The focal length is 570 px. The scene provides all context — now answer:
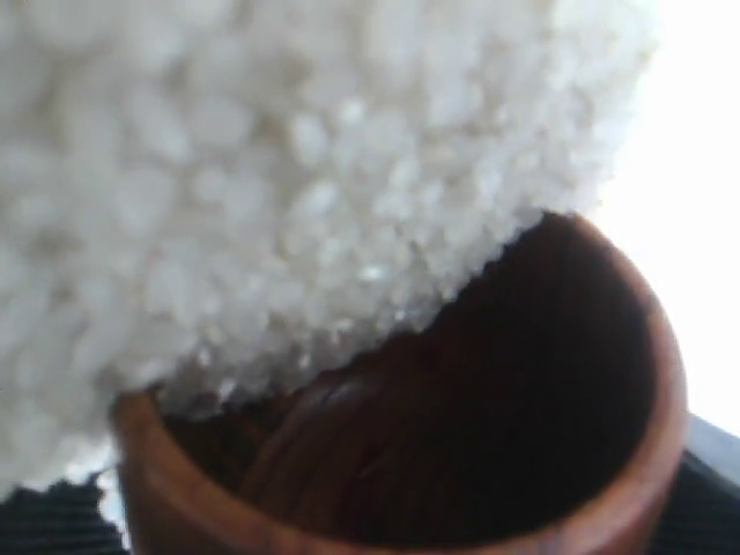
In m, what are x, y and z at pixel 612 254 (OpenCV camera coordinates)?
(0.038, 0.000, 0.089)

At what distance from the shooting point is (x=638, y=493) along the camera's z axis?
6.3cm

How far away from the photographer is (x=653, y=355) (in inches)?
3.06

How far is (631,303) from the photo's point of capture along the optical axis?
0.085m

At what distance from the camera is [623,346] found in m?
0.087

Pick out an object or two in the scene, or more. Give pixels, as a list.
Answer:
- cup [487, 394]
- rice [267, 175]

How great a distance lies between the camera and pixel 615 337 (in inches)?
3.50

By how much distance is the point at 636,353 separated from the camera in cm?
8.3

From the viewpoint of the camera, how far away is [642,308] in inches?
3.26

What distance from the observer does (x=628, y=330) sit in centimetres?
8.6

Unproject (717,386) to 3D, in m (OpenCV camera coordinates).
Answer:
(0.214, 0.081, 0.353)
